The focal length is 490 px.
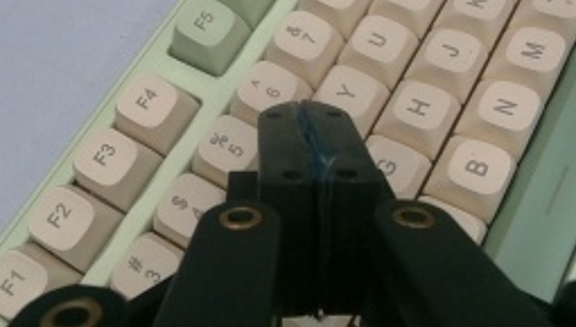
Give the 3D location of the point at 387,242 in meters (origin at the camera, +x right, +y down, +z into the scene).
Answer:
(0.015, 0.012, 0.074)

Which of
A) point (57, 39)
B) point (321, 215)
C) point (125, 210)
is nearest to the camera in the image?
point (321, 215)

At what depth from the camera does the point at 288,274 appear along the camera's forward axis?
87 millimetres

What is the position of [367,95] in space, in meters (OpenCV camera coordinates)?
(0.021, -0.018, 0.131)

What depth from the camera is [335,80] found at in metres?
0.133

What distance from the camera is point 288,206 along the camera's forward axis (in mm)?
85

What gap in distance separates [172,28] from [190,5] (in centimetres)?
1.1

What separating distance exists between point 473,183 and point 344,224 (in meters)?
0.048

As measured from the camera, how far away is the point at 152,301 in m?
0.070

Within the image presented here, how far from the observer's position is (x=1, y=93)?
0.192 meters

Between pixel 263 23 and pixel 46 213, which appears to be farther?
pixel 263 23

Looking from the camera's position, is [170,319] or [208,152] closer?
[170,319]

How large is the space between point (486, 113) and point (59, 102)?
0.150 m

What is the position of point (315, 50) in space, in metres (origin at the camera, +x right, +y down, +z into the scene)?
(0.007, -0.031, 0.136)

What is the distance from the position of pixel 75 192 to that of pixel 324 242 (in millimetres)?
71

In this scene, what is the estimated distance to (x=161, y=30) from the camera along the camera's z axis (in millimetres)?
150

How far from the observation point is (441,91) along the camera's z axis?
12.9 cm

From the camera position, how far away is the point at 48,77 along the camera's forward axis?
19.1 centimetres

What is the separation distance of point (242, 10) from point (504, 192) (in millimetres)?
88

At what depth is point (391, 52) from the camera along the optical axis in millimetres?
136

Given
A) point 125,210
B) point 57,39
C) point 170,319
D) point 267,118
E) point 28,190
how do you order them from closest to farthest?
point 170,319 < point 267,118 < point 125,210 < point 28,190 < point 57,39

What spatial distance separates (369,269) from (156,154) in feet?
0.232
